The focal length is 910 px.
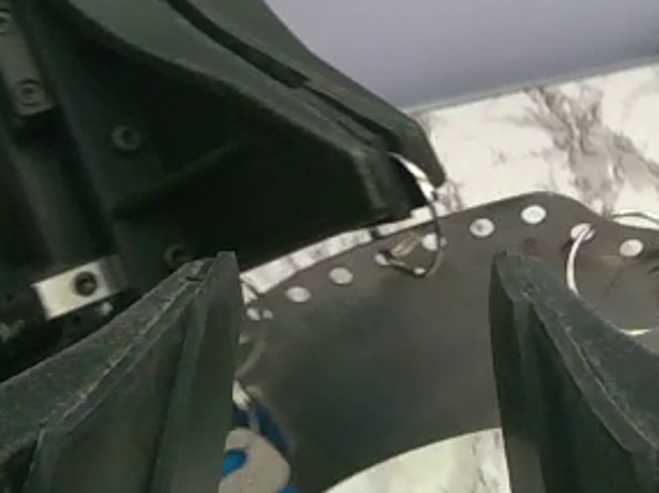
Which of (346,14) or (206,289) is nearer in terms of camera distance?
(206,289)

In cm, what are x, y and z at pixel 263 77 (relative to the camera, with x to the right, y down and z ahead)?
(-1.3, -3.3, 17.7)

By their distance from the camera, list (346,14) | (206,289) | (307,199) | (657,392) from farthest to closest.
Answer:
(346,14) → (307,199) → (206,289) → (657,392)

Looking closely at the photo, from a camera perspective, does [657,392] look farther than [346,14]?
No

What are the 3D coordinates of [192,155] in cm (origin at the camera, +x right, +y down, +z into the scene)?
(-3.0, -2.0, 19.9)

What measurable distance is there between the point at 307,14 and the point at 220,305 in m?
0.668

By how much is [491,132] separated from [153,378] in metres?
0.680

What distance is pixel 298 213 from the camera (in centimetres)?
17.3

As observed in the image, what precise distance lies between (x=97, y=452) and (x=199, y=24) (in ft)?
0.433

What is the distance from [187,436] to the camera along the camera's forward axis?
11.6cm

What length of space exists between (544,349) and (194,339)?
0.149ft

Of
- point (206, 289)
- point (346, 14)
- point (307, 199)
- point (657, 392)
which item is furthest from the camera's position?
point (346, 14)

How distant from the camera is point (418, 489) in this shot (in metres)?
0.516

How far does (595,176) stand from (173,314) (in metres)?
0.628

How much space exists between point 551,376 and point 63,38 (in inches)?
6.06

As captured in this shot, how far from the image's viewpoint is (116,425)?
90 mm

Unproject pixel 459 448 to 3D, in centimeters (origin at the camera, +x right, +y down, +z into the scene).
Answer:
(7.6, 11.6, 53.2)

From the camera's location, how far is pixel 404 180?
0.157 meters

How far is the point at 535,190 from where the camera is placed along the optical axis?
0.693 metres

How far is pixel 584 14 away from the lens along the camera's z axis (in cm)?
82.6

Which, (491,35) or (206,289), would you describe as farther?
(491,35)

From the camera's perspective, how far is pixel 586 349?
0.321 feet

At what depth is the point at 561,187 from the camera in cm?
69.2
